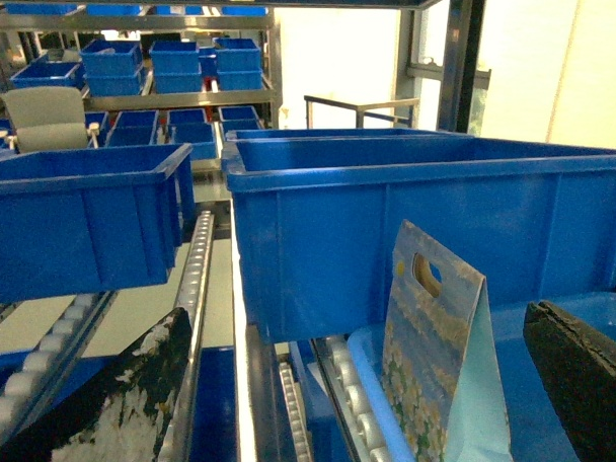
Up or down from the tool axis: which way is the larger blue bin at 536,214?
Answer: Down
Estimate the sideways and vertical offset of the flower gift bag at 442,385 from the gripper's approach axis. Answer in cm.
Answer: Right 6.4 centimeters, down 13.8 centimeters
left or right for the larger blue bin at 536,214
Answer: Right
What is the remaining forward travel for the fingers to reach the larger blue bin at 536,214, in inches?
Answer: 11.6 inches
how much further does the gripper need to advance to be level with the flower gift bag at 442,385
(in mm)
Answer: 88 millimeters
